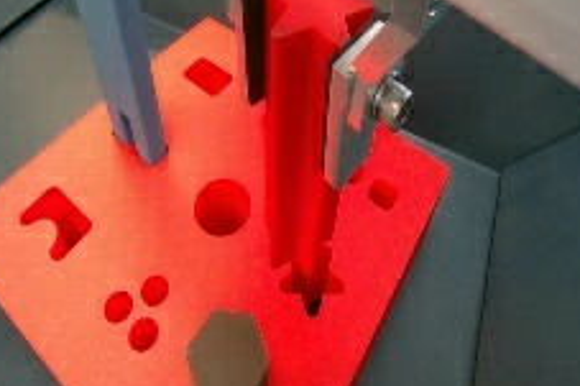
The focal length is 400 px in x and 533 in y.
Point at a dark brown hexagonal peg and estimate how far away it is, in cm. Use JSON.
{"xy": [231, 384], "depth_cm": 15.0}
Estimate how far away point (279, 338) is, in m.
0.213
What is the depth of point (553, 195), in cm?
28.5
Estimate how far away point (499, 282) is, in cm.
27.9
